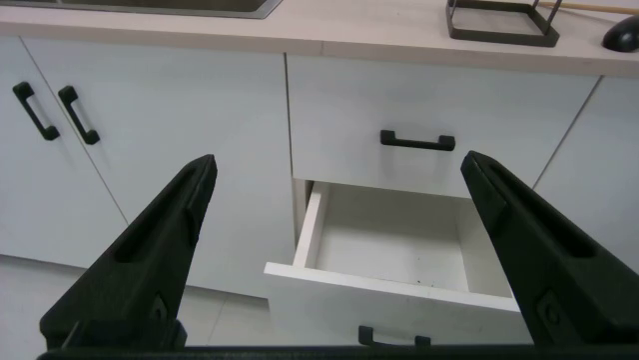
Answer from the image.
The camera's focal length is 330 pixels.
Find a white drawer. Give the pixel, then the depth in cm.
(394,255), 64.1 cm
is the camera less than 100 cm away from the point at (394,196)
yes
Point to a black handle, then give the depth in cm.
(417,142), 44.3 cm
Looking at this photo, would you say the point at (158,155) is nearer to the camera than the point at (41,236)?
yes
